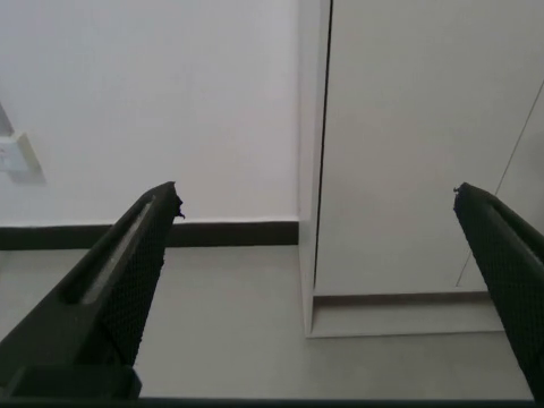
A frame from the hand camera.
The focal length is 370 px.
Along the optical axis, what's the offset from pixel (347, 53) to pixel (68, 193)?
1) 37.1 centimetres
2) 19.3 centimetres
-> 1
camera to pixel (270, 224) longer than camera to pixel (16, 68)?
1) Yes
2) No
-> 1
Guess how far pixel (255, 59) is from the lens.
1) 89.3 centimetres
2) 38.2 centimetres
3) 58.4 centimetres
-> 3
